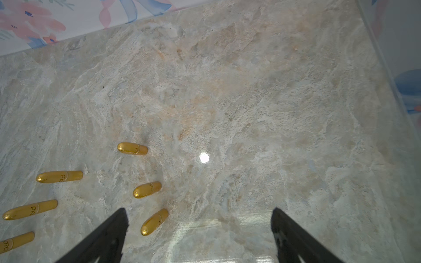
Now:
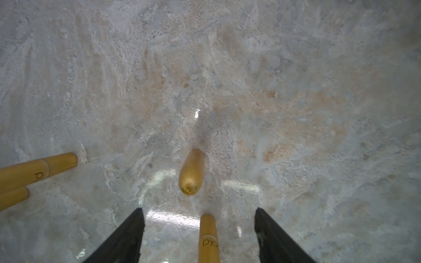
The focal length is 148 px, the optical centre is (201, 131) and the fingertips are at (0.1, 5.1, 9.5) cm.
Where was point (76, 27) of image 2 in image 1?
[80, 109]
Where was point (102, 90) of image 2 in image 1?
[93, 133]
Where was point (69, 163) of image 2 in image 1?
[78, 175]
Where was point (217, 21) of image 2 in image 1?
[141, 84]
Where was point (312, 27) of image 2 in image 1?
[183, 72]
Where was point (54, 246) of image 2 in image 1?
[71, 234]
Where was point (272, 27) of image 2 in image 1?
[166, 78]
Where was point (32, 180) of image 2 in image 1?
[59, 179]
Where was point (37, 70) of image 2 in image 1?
[63, 134]
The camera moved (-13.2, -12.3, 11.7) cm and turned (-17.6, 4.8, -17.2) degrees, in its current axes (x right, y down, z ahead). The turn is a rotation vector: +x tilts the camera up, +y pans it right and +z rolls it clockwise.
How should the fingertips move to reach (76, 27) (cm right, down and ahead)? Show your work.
Same point in image 1: (80, 109)
Lens distortion: small, but non-square pixels can throw off triangulation
Estimated depth ~ 16.5 cm
Right of the camera ~ -14.0 cm
Down from the camera ~ -10.9 cm
From the fingertips = (right, down, depth) - fingertips = (-14.0, -10.9, 16.5) - (0.1, 5.1, 9.5) = (-14.1, -16.0, 7.0) cm
Between the fingers? no
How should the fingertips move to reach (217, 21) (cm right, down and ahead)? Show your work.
Same point in image 1: (141, 84)
Lens distortion: small
Without the rotation = (141, 84) rotated by (17.6, -4.8, 17.2) degrees = (141, 1)
Parallax in x = 141 - 217 = -76 px
Pixels from centre = 141 - 201 = -60 px
Depth = (focal length * move right - pixels from centre * move ahead) / parallax = (148 * (-13.2) - (-60) * 11.7) / (-76) = (-1953.6 - (-702)) / (-76) = -1251.6 / (-76) = 16.5 cm
Right of the camera ~ 1.8 cm
Down from the camera ~ -11.6 cm
From the fingertips = (right, down, depth) - fingertips = (1.8, -11.6, 16.5) - (0.1, 5.1, 9.5) = (1.7, -16.7, 7.0) cm
Between the fingers? no
